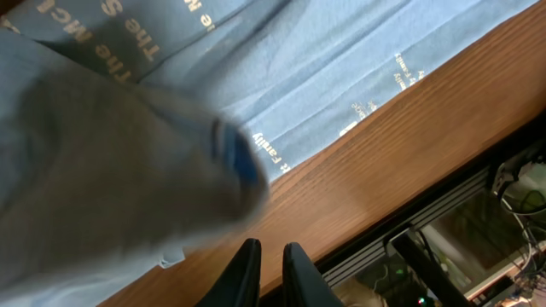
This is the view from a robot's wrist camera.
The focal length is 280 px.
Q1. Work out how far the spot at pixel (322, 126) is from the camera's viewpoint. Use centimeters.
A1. 23.7

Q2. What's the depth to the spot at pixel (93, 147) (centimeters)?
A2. 16.5

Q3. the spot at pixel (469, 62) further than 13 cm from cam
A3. Yes.

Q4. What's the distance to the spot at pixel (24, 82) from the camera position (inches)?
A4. 5.4

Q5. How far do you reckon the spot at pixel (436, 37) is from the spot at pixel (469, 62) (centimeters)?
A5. 6.5

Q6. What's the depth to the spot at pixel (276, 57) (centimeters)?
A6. 18.3

